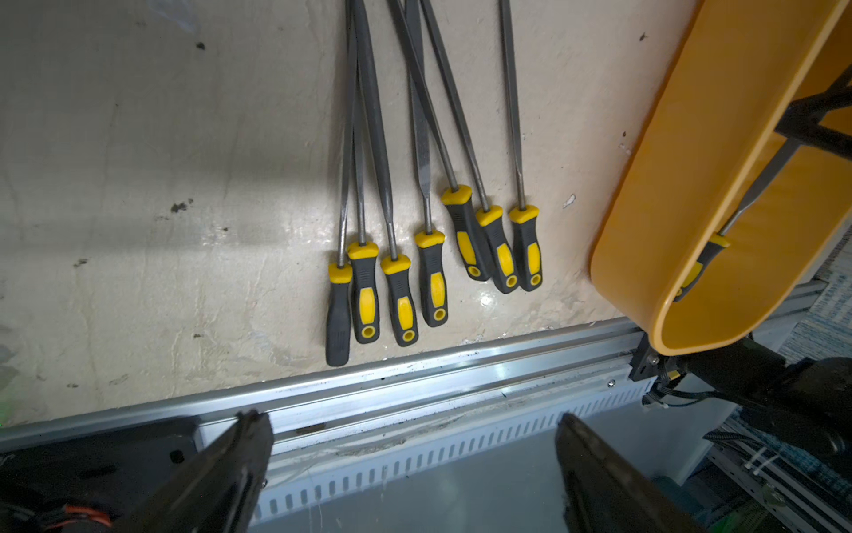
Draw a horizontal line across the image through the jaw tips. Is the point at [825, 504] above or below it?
below

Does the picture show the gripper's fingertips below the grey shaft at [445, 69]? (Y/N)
Y

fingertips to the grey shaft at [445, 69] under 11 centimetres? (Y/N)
N

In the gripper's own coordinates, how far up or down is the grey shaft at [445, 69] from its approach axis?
9.9 centimetres up

